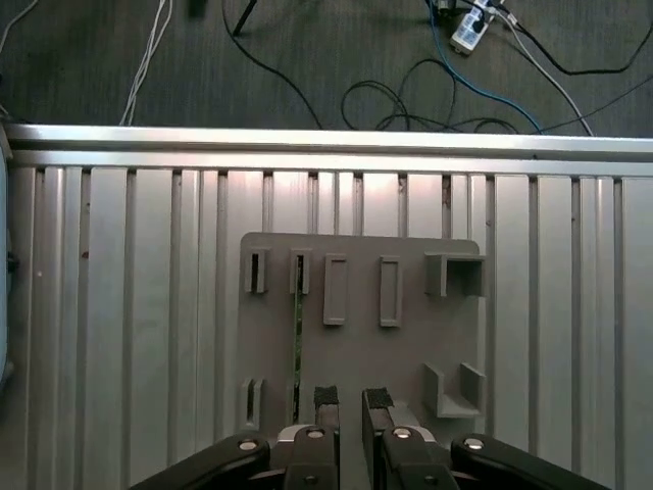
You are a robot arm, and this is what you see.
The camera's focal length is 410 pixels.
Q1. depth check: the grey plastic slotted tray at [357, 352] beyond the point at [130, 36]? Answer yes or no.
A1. no

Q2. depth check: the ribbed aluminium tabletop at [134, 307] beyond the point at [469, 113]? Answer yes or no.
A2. no

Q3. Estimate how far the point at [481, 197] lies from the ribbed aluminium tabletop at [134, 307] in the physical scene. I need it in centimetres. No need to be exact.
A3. roughly 32cm

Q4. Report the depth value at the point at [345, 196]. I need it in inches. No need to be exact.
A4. roughly 14in

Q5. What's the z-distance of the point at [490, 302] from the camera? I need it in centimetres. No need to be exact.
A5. roughly 36cm

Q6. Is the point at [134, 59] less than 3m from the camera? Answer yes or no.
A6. yes

